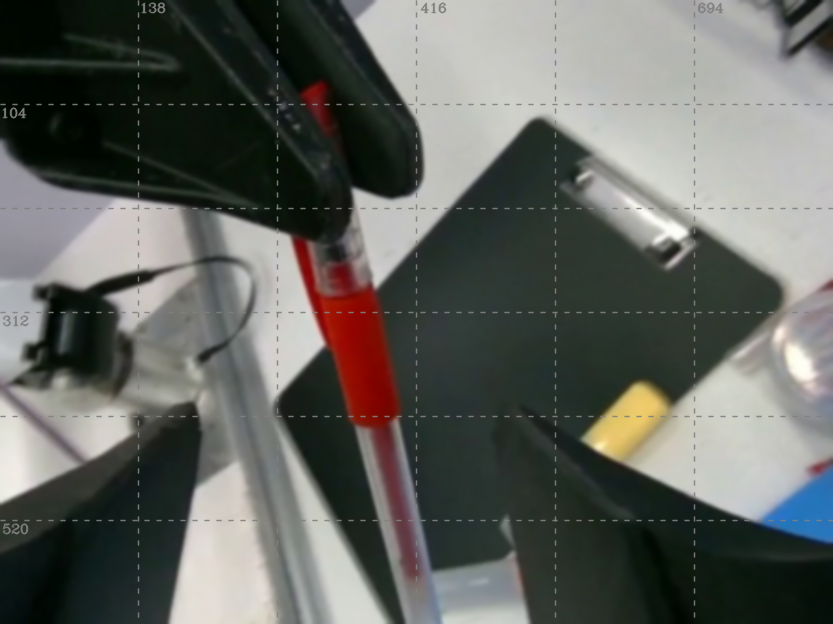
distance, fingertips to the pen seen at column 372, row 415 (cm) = 2.6
